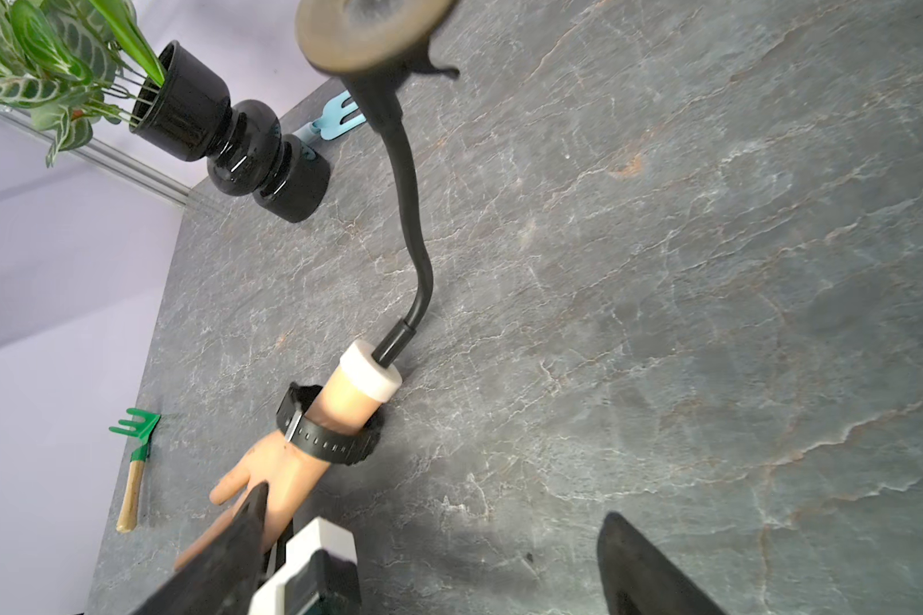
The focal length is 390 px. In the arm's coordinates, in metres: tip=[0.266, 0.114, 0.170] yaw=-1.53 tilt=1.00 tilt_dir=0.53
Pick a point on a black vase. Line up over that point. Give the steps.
Black vase: pixel (187, 118)
Going straight down, the gripper lands at: (598, 508)
Offset right in the picture: about -0.288 m
Offset up in the picture: about 0.316 m
Picture right, in the arm's axes = (cos(yaw), sin(yaw)) = (cos(-1.53), sin(-1.53)) = (0.041, -0.999)
Picture up, in the arm's axes = (-sin(yaw), cos(yaw)) = (0.999, 0.041)
Move = offset right * picture right + offset up * picture up = -0.288 * (0.041, -0.999) + 0.316 * (0.999, 0.041) = (0.304, 0.301) m
New position = tip + move = (0.266, 0.114) + (0.304, 0.301) = (0.570, 0.415) m
Length of the move = sqrt(0.304^2 + 0.301^2) = 0.428 m
Lined up already (within 0.02 m)? 0.428 >= 0.02, so no
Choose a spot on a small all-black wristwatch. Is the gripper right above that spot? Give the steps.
Small all-black wristwatch: pixel (321, 442)
Going straight down, the gripper lands at: (598, 508)
Offset right in the picture: about -0.157 m
Offset up in the picture: about 0.036 m
Picture right, in the arm's axes = (cos(yaw), sin(yaw)) = (cos(-1.53), sin(-1.53)) = (0.041, -0.999)
Picture up, in the arm's axes = (-sin(yaw), cos(yaw)) = (0.999, 0.041)
Move = offset right * picture right + offset up * picture up = -0.157 * (0.041, -0.999) + 0.036 * (0.999, 0.041) = (0.030, 0.158) m
New position = tip + move = (0.266, 0.114) + (0.030, 0.158) = (0.296, 0.272) m
Length of the move = sqrt(0.030^2 + 0.158^2) = 0.161 m
Lined up (within 0.02 m)? 0.161 >= 0.02, so no
